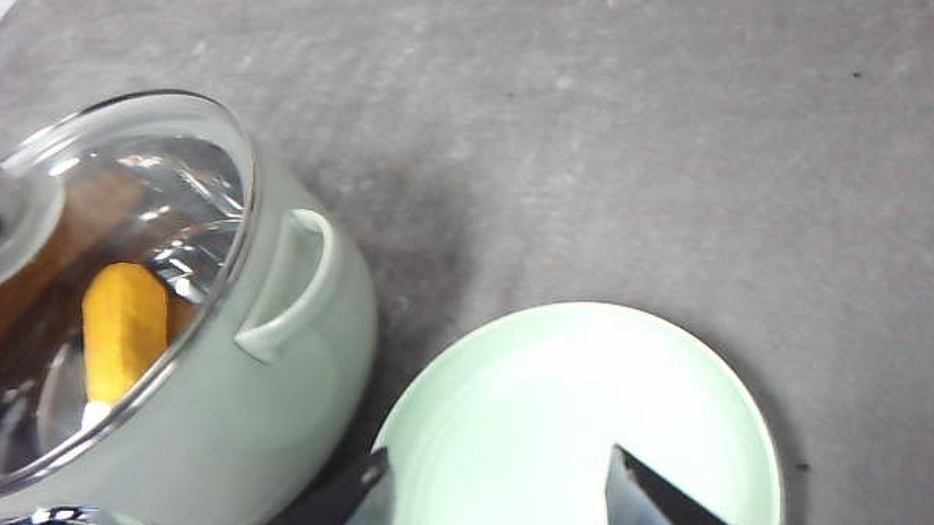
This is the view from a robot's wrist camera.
Is the yellow-orange corn seen at (120, 329) on the left or right of the gripper as seen in the photo? Return JSON.
Answer: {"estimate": "left"}
Is the gap between the fingertips and the plate seen at (694, 409) smaller than 0.097 m? Return JSON.
Answer: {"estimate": false}
how far to the steamer seen at (286, 362) from the fingertips
[meters] Return JSON.
Answer: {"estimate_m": 0.225}
